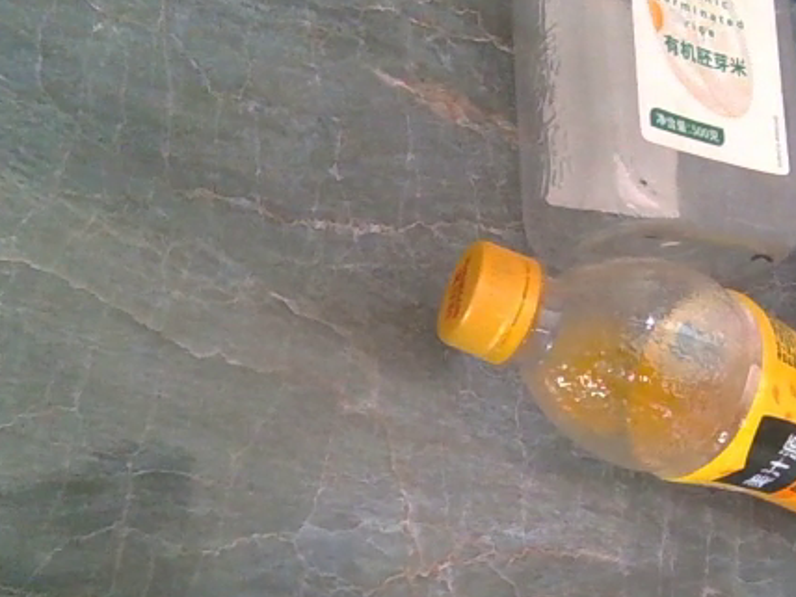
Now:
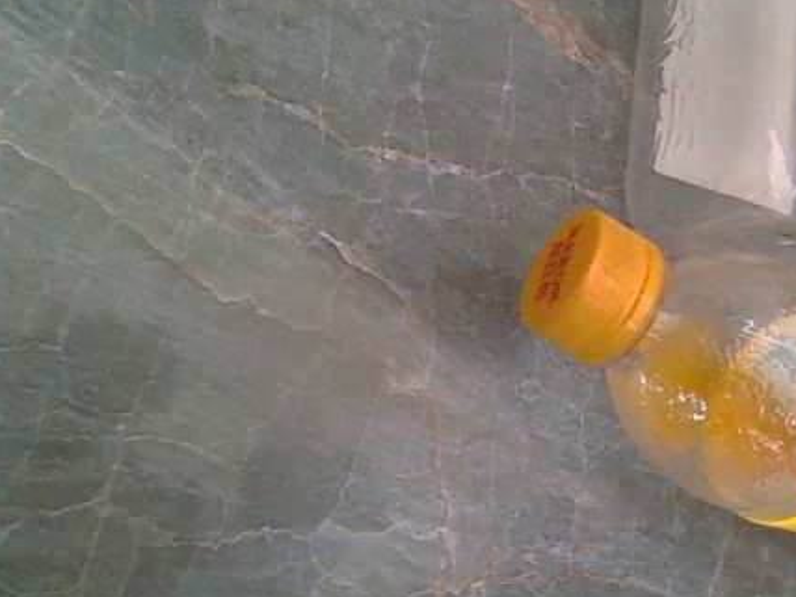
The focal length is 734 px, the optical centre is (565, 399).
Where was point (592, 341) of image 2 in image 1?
[493, 343]
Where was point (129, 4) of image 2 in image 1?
[100, 143]
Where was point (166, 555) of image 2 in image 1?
[177, 563]
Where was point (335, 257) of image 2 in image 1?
[285, 311]
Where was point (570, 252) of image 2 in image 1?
[465, 276]
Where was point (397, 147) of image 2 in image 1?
[324, 218]
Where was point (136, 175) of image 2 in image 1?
[120, 269]
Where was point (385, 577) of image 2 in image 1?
[362, 566]
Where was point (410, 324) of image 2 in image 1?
[354, 357]
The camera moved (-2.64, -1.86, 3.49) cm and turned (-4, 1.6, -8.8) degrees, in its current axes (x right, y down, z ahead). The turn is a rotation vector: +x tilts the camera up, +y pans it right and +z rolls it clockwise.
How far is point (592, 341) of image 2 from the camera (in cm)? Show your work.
Same point in image 1: (493, 343)
Lens distortion: small
Corrected for the turn = (493, 343) rotated by (4, -1.6, 8.8) degrees = (485, 279)
Parallax in x = 485 - 592 = -107 px
Pixels from centre = 485 - 565 = -80 px
Depth = (focal length * move right - pixels from centre * move ahead) / parallax = (734 * (-2.64) - (-80) * 3.49) / (-107) = (-1937.76 - (-279.2)) / (-107) = -1658.56 / (-107) = 15.5 cm
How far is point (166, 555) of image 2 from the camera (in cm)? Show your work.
Same point in image 1: (177, 563)
Lens distortion: small
Corrected for the turn = (177, 563) rotated by (4, -1.6, 8.8) degrees = (138, 449)
Parallax in y = 449 - 555 = -106 px
Pixels from centre = 449 - 399 = 50 px
Depth = (focal length * move down - pixels from centre * move ahead) / parallax = (734 * (-1.86) - 50 * 3.49) / (-106) = (-1365.24 - 174.5) / (-106) = -1539.74 / (-106) = 14.5 cm
